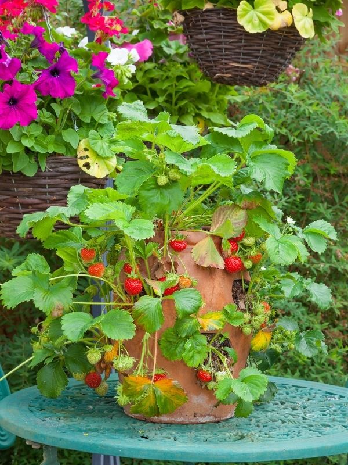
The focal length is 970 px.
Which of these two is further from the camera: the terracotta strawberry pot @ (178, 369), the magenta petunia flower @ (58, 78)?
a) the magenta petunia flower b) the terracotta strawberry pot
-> a)
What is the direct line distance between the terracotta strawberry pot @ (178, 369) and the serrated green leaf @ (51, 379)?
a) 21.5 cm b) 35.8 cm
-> a)
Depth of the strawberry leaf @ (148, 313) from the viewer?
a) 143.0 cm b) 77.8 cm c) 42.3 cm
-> a)
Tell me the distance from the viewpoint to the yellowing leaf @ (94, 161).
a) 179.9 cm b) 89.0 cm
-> a)
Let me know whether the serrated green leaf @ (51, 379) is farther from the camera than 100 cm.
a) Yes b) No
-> a)
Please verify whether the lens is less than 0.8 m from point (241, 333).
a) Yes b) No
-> b)
